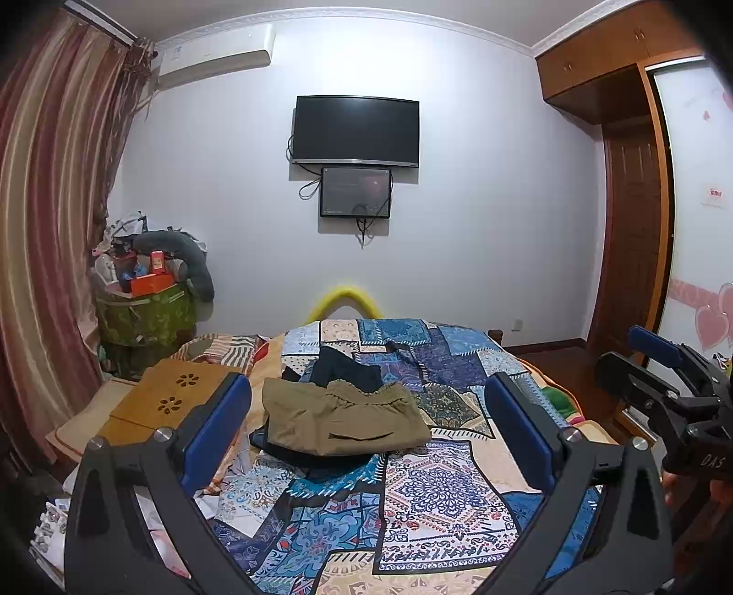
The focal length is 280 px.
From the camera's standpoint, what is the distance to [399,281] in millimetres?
1727

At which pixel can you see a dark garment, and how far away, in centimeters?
(341, 366), 68.7 centimeters

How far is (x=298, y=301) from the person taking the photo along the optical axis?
66.55 inches

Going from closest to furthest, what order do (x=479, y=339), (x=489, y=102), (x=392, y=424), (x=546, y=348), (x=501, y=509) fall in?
1. (x=501, y=509)
2. (x=392, y=424)
3. (x=479, y=339)
4. (x=489, y=102)
5. (x=546, y=348)

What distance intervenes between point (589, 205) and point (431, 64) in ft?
5.476

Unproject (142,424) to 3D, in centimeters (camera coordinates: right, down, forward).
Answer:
(-56.6, 32.6, 47.9)

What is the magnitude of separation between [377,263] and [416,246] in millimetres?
261

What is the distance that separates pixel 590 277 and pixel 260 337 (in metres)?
2.550

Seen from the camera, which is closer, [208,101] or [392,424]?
[392,424]

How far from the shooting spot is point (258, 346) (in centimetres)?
103.3

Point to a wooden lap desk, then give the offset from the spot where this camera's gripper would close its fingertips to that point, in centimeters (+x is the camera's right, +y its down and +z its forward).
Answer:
[170,401], offset (-54.7, 25.9, 46.8)

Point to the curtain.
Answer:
(41, 229)

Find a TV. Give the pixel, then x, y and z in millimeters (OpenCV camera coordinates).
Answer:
(355, 131), at (-69, -923, 1396)

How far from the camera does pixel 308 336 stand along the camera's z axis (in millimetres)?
924

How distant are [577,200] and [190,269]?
280.7cm

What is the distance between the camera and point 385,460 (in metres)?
0.439

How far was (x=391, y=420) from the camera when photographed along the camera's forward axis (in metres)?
0.500

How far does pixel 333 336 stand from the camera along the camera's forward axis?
0.932 m

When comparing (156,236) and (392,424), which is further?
(156,236)

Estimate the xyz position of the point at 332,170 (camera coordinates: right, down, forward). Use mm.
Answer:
(-196, -685, 1443)

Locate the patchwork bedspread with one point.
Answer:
[440,494]

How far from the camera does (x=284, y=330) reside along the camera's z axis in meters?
1.728
